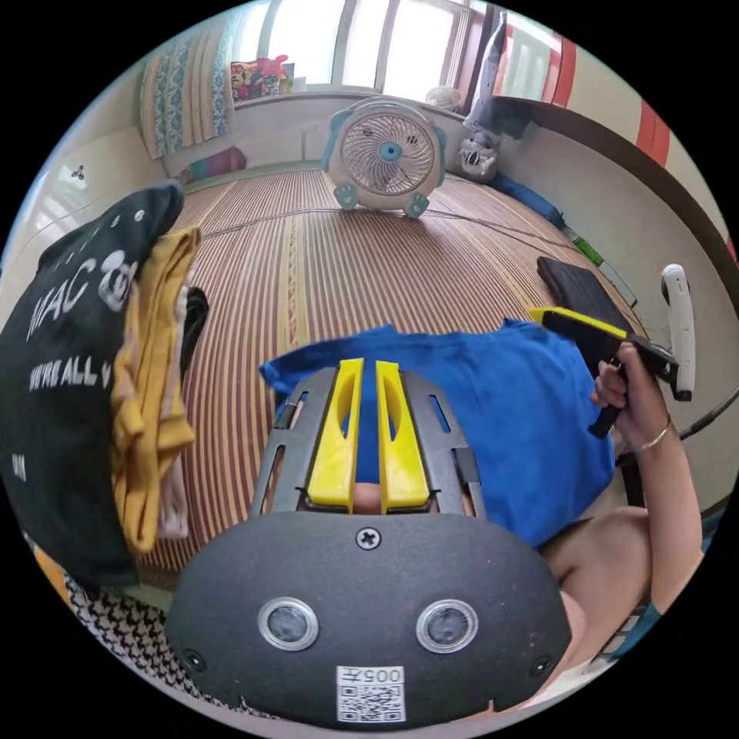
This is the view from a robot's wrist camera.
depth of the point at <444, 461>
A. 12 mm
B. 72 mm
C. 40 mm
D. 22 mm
B.

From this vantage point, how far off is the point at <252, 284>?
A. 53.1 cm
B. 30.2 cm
B.

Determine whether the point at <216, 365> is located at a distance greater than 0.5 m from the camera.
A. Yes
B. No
B.

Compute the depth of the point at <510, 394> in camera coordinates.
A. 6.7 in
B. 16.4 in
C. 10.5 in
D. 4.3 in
C.

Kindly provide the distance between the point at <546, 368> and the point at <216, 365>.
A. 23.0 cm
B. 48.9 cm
B.

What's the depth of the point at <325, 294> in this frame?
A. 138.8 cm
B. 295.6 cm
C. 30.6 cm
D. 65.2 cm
C.

